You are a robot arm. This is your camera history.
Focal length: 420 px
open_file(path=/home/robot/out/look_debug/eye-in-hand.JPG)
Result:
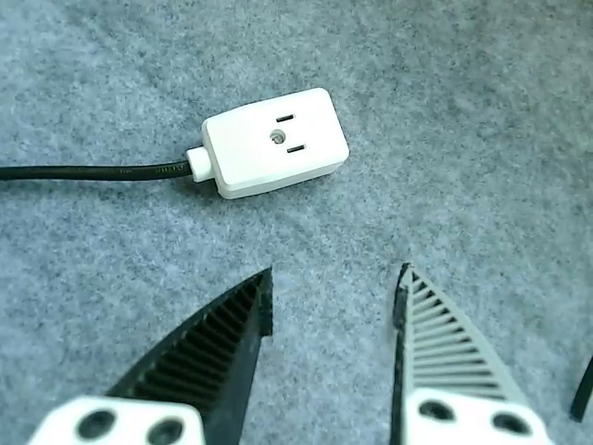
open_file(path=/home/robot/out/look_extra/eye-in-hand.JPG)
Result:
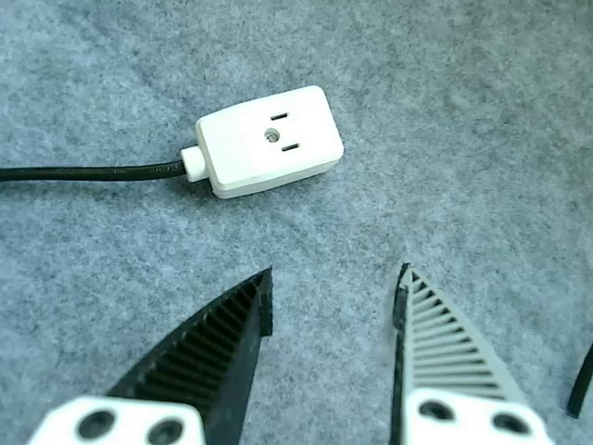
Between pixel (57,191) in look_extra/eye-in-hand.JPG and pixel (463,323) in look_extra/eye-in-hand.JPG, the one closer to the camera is pixel (463,323) in look_extra/eye-in-hand.JPG.
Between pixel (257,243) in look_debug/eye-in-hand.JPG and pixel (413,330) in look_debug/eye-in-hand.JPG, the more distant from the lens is pixel (257,243) in look_debug/eye-in-hand.JPG.
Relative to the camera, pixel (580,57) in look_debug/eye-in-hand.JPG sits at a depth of 21.7 cm.
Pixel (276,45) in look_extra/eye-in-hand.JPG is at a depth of 18.0 cm.
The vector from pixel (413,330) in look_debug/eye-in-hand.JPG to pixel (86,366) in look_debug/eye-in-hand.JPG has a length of 10.9 cm.
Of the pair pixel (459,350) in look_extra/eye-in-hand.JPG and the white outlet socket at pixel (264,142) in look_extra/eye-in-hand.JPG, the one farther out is the white outlet socket at pixel (264,142) in look_extra/eye-in-hand.JPG.
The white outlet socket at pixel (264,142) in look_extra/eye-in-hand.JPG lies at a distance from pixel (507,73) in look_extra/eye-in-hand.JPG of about 13.3 cm.
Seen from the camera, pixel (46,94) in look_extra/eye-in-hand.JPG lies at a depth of 15.6 cm.
